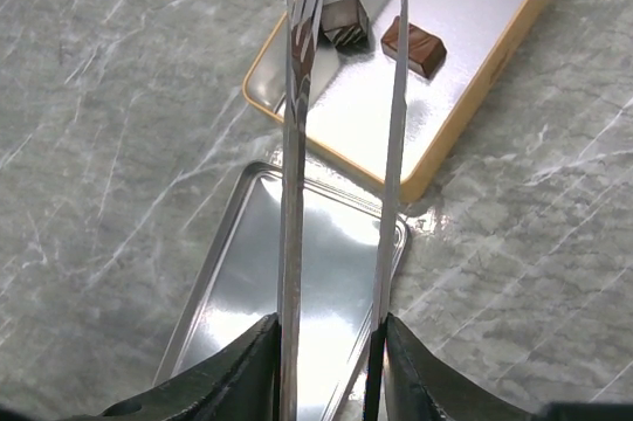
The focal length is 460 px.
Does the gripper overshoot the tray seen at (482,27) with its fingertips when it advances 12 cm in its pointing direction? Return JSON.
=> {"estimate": false}
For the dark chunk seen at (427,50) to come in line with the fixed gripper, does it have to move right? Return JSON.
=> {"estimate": false}
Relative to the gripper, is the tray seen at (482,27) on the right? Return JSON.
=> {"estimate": true}
